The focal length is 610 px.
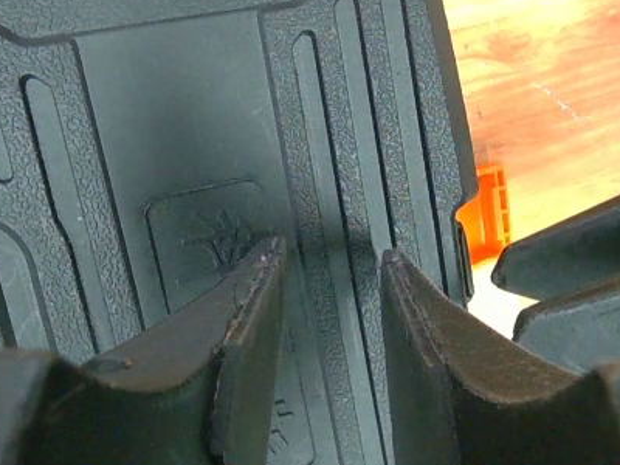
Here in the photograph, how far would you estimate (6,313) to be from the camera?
137 millimetres

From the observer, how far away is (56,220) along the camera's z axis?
0.136 m

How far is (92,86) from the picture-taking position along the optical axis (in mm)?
132

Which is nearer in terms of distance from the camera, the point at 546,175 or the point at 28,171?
the point at 28,171

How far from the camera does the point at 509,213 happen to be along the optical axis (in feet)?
0.769

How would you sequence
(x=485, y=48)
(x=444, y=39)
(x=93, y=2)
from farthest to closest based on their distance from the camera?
(x=485, y=48) > (x=444, y=39) > (x=93, y=2)

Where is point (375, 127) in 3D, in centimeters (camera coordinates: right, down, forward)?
(1.6, -2.6, 14.8)

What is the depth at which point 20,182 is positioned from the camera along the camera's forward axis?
0.133 metres

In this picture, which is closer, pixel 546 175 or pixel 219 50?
pixel 219 50

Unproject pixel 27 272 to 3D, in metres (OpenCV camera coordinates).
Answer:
(-0.062, 0.009, 0.137)

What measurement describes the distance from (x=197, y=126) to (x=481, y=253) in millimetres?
134

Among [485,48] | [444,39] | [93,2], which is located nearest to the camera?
[93,2]

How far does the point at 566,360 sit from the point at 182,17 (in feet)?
0.385

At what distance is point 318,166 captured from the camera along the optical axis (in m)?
0.146

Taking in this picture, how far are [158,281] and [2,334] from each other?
0.115ft

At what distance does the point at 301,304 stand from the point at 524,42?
143 millimetres

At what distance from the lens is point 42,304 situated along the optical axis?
0.138m

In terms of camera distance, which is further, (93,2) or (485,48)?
(485,48)

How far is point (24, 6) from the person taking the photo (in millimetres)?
126

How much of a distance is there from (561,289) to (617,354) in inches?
1.31

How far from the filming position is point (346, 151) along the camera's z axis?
14.7 cm

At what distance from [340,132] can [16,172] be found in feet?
0.239

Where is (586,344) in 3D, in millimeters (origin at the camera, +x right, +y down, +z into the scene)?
(63, 26, 138)
